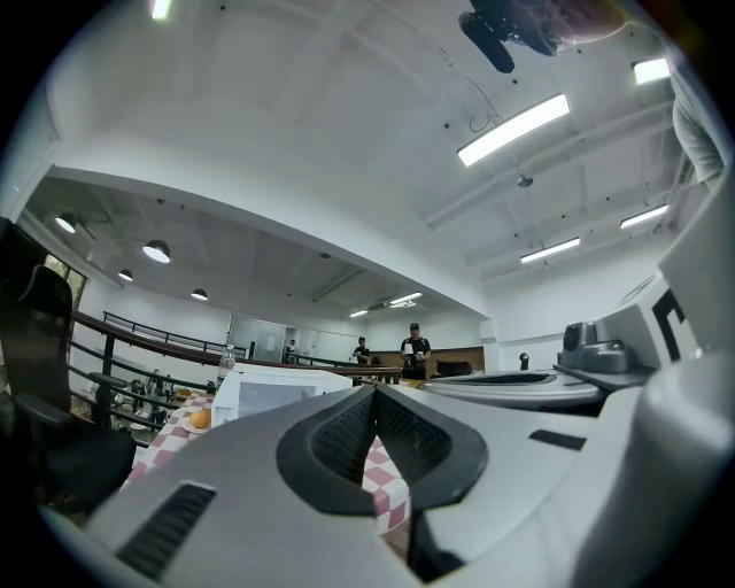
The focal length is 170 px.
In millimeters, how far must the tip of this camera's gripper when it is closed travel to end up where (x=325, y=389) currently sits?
626

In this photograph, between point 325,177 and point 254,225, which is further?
point 325,177

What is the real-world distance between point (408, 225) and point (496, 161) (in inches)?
66.12

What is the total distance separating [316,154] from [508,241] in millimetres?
4039

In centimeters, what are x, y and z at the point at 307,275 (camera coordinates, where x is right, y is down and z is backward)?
(-189.8, -68.6, -510.9)

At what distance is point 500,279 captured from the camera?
4130 mm

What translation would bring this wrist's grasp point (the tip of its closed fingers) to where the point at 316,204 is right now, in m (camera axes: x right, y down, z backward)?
(-0.574, -1.044, -1.576)

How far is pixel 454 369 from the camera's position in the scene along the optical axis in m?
1.41

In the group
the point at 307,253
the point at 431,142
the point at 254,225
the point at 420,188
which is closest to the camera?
the point at 254,225

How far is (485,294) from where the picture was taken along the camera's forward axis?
4216mm

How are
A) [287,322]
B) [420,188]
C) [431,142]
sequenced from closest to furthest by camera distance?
[431,142]
[420,188]
[287,322]

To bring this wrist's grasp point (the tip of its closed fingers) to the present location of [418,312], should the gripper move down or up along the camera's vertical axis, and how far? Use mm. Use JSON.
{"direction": "down", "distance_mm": 485}

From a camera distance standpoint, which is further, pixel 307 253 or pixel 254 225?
pixel 307 253

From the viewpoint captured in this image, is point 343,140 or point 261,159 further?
point 343,140

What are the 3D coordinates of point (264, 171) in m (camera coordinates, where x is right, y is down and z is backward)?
(-1.074, -1.295, -1.395)

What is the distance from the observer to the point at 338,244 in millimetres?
1718

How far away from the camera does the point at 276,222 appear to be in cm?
136.6

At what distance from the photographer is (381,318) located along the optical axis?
6840 millimetres

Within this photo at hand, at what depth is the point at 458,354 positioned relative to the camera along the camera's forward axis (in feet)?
15.30

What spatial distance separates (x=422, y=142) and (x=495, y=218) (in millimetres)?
1985

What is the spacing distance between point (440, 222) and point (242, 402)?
3.44m

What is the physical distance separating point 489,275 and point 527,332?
1790 mm

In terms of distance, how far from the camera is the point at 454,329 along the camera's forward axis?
4.93 metres

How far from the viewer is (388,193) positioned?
2.51 metres

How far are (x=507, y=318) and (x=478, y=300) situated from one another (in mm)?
1112

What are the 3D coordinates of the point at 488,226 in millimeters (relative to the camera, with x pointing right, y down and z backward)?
(2365, -1407, -2918)

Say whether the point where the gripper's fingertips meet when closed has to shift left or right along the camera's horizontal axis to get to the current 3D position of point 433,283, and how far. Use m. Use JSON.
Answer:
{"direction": "right", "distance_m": 1.004}
